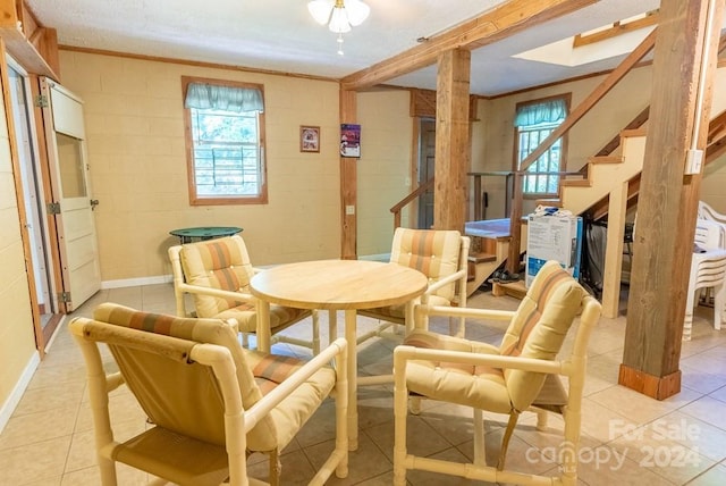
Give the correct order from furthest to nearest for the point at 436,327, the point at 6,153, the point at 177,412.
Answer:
1. the point at 436,327
2. the point at 6,153
3. the point at 177,412

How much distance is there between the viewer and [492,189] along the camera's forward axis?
6727 mm

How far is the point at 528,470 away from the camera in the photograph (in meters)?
1.71

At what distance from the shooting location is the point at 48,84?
3.32 metres

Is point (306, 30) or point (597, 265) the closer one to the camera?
point (306, 30)

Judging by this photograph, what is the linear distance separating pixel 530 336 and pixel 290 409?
33.8 inches

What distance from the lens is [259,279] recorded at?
206cm

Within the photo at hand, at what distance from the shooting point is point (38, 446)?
1.86 m

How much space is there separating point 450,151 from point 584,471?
253 centimetres

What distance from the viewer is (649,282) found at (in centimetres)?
221

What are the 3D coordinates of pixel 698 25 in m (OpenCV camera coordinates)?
(1.55, -1.01, 1.94)

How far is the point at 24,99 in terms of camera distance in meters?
3.24

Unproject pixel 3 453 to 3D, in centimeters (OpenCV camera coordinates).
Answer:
(-155, 91, 182)

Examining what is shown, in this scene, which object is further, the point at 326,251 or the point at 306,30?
the point at 326,251

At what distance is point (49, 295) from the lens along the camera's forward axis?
3590mm

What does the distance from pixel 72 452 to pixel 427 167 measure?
537 centimetres

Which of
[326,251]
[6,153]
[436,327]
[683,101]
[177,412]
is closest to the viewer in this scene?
[177,412]

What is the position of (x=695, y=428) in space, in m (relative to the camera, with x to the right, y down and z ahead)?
(1.58, 0.88, 1.99)

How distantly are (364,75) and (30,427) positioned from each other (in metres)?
4.30

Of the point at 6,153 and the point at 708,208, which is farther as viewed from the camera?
the point at 708,208

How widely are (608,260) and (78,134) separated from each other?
4.84 meters

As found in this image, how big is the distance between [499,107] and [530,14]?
152 inches

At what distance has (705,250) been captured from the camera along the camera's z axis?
10.6 feet
